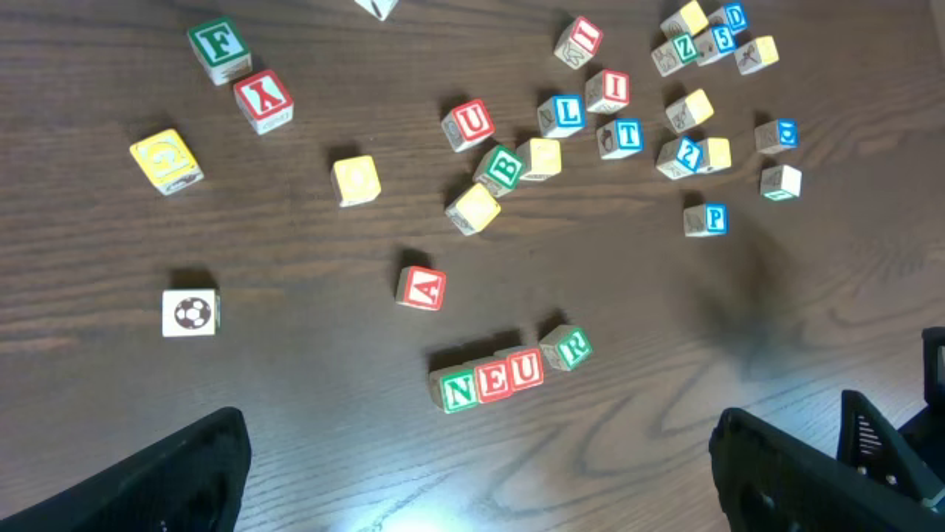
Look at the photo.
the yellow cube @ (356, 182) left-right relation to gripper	left
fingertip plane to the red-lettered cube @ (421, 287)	26 centimetres
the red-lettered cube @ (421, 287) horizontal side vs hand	left
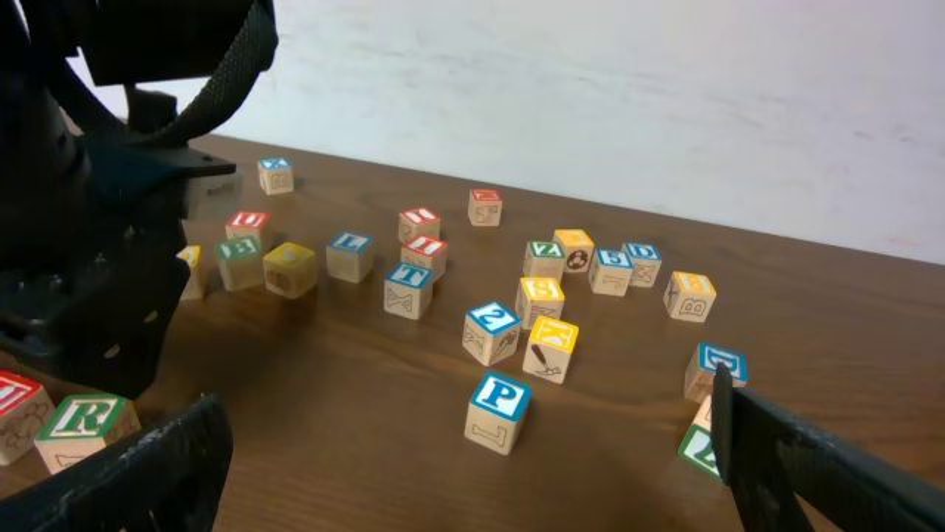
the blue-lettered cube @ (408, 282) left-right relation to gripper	left
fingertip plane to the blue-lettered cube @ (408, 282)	25 centimetres
